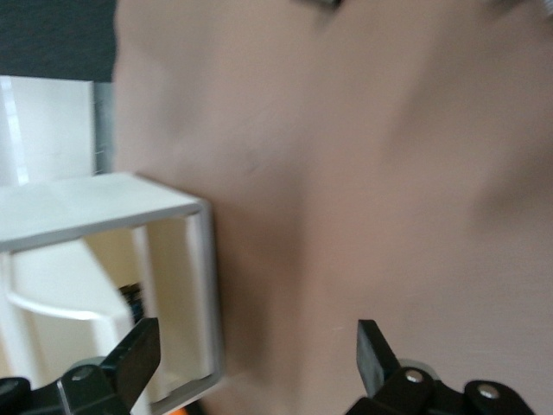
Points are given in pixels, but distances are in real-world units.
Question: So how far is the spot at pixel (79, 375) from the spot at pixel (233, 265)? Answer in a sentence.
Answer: The spot at pixel (79, 375) and the spot at pixel (233, 265) sit about 31.4 cm from each other.

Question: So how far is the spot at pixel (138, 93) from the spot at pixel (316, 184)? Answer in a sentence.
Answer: The spot at pixel (138, 93) and the spot at pixel (316, 184) sit about 45.4 cm from each other.

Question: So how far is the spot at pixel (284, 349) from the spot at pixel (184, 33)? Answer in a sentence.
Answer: The spot at pixel (284, 349) and the spot at pixel (184, 33) sit about 40.0 cm from each other.

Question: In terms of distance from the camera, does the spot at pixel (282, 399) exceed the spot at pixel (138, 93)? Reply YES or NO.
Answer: NO

